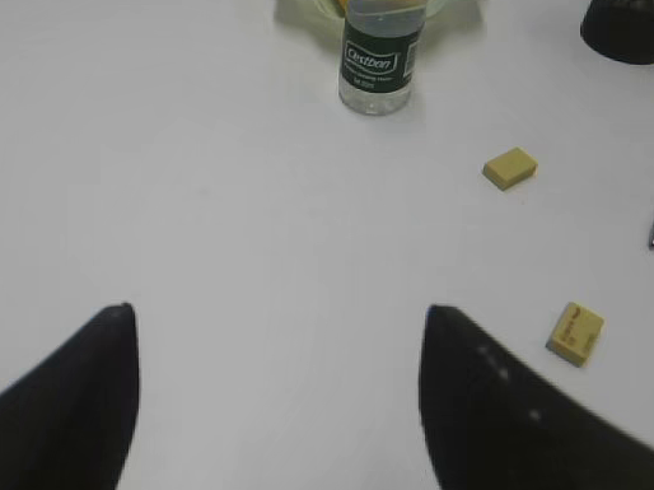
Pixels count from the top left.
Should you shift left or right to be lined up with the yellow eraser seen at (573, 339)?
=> right
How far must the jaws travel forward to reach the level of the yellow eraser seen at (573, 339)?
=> 8 inches
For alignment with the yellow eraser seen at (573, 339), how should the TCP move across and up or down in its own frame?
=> 7 inches to the right / 6 inches down
